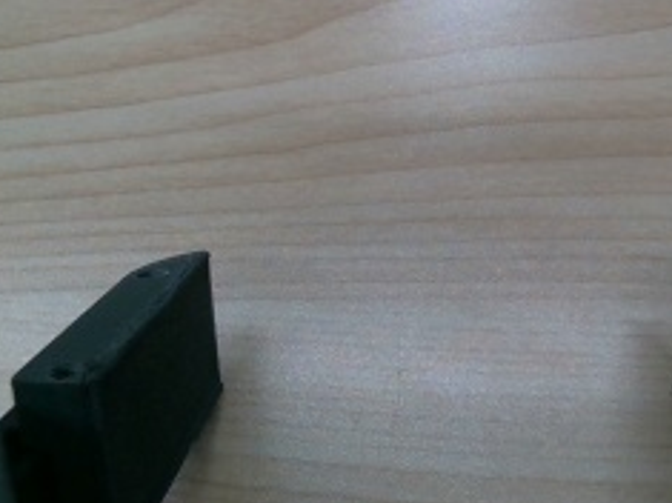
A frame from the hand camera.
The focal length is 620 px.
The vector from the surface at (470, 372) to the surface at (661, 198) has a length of 2.0 inches.
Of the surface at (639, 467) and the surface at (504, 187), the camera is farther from the surface at (504, 187).
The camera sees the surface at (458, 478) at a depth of 3.7 inches.
